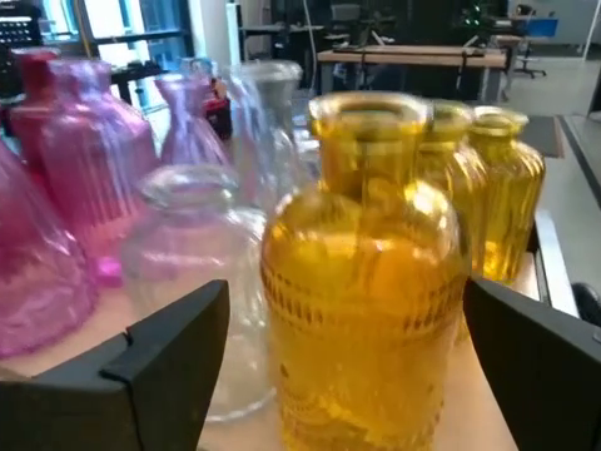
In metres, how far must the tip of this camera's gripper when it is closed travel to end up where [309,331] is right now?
0.014

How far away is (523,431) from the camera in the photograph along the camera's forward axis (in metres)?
0.080

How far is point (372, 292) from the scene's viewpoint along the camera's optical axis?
0.100 metres

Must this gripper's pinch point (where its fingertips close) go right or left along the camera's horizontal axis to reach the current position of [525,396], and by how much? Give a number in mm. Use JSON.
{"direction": "right", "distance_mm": 32}

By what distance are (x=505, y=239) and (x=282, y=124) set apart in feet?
0.440

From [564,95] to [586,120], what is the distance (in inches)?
31.63

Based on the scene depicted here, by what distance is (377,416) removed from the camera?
0.119m

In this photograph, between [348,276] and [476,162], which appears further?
[476,162]

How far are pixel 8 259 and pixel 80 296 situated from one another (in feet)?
0.136

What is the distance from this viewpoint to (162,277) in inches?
5.53

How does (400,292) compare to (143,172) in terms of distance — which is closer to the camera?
(400,292)

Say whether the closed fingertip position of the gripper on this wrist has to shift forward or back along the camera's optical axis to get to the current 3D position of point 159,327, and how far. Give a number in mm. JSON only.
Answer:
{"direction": "back", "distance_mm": 34}

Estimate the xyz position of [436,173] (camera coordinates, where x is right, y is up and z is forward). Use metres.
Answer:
(0.055, 0.021, 0.163)

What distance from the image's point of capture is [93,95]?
0.227 meters

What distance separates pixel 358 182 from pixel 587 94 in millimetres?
5908

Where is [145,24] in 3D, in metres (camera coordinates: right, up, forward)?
(-1.645, 2.139, 4.327)

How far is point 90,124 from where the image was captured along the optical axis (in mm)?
222

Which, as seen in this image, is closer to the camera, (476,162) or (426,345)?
(426,345)

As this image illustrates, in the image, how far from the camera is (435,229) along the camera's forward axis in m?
0.100

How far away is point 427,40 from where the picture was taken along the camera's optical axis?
3.034 metres

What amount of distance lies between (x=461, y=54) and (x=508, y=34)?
49.1 cm

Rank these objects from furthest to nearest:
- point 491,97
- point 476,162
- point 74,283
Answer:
point 491,97, point 74,283, point 476,162

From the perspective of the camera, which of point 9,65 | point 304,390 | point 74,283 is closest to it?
point 304,390

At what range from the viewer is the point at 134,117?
0.244m

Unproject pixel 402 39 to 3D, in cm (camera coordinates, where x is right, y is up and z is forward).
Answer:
(78.3, 142.4, 308.2)

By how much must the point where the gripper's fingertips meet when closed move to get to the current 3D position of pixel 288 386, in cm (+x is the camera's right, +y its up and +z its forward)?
(-1.7, -3.2, 1.8)

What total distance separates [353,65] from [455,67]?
2.284ft
